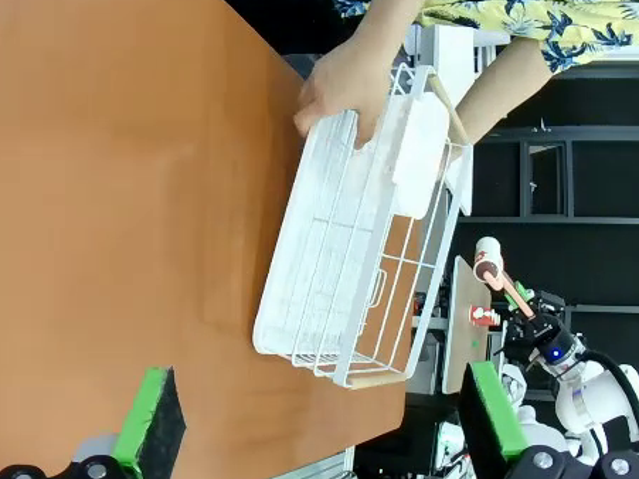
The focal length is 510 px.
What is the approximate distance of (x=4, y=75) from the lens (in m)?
0.33

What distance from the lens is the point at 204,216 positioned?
56.3cm

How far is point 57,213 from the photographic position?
0.39 m

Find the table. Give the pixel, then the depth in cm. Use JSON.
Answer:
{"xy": [102, 200], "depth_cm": 43.2}

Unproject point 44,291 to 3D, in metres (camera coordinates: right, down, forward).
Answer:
(-0.223, 0.042, 0.376)

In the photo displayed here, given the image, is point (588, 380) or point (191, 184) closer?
point (191, 184)

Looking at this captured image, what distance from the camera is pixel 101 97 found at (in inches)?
16.63

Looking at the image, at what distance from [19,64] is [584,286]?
157.80 inches

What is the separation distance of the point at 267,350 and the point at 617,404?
0.67 meters

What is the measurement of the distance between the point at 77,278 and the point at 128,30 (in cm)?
24.0

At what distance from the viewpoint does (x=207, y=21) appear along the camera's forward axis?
55.2 cm

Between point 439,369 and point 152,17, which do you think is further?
point 439,369

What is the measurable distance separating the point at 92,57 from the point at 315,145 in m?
0.30

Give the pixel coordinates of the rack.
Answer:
(349,255)

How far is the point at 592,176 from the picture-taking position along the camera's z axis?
12.169ft

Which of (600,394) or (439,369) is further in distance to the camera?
(439,369)

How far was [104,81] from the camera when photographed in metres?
0.42

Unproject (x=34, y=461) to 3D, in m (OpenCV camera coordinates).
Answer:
(-0.236, 0.185, 0.354)

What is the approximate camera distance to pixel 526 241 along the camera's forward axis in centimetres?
391.3
